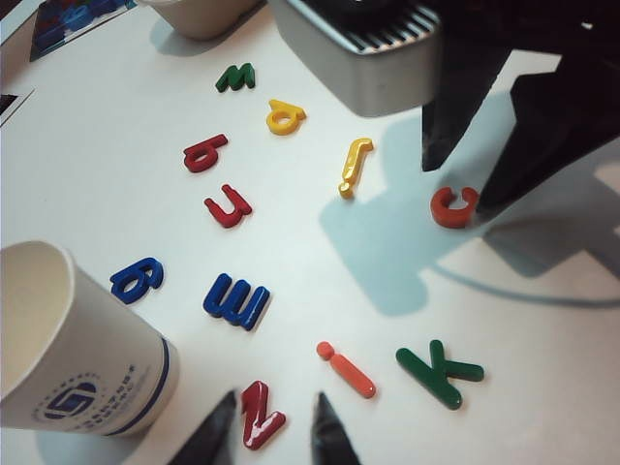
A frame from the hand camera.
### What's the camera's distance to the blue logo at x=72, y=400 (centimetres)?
16.5cm

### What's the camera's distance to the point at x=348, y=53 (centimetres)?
11.5cm

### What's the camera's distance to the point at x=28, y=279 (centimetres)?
19.4cm

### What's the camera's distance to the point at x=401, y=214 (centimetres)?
23.2cm

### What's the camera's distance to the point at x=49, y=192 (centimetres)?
34.7cm

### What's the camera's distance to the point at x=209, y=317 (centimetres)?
23.6cm

